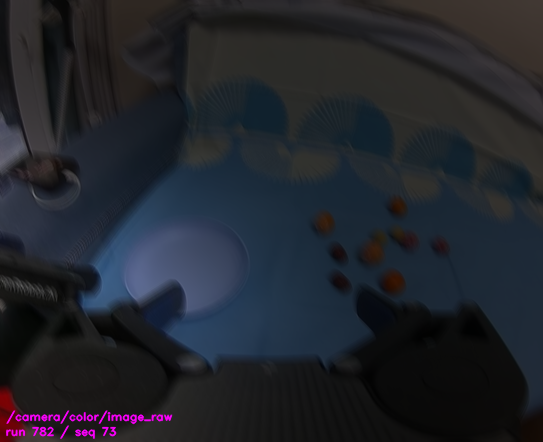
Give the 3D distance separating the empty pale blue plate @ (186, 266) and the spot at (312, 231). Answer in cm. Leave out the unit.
23.8

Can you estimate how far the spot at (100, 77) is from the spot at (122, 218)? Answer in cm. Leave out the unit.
76.5

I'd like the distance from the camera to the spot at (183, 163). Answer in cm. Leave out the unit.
67.6

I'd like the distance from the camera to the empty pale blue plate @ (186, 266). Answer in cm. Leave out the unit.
40.8

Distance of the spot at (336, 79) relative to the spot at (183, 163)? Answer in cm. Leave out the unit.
47.0

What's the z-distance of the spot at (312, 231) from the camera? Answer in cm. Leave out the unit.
49.4

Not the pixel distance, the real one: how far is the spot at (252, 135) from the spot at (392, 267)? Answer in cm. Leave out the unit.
51.3

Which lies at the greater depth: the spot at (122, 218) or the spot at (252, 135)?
spot at (252, 135)

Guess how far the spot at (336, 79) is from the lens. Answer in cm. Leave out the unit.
62.2

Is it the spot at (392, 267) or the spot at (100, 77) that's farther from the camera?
spot at (100, 77)

